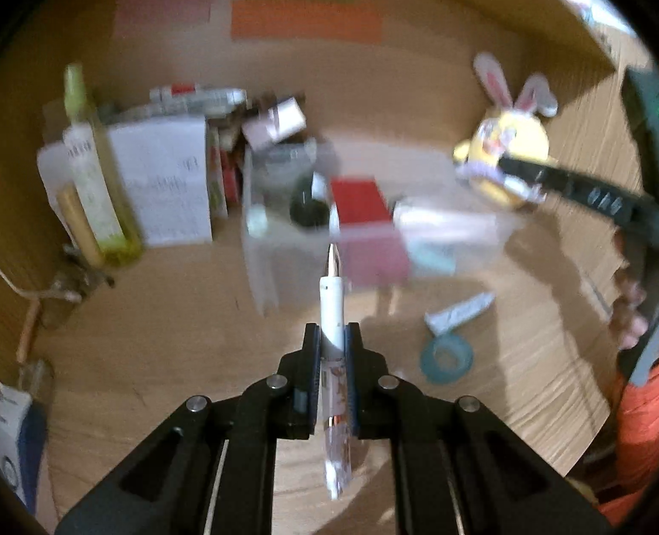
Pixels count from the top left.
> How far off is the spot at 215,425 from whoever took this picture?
6.2 centimetres.
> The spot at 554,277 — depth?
I'd estimate 27.3 centimetres.
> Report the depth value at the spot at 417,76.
About 31.8 centimetres.
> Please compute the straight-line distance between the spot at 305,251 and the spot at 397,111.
Estimated: 33.4 centimetres.
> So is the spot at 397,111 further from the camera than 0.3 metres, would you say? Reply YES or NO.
YES
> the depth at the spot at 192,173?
The spot at 192,173 sits about 20.9 centimetres away.
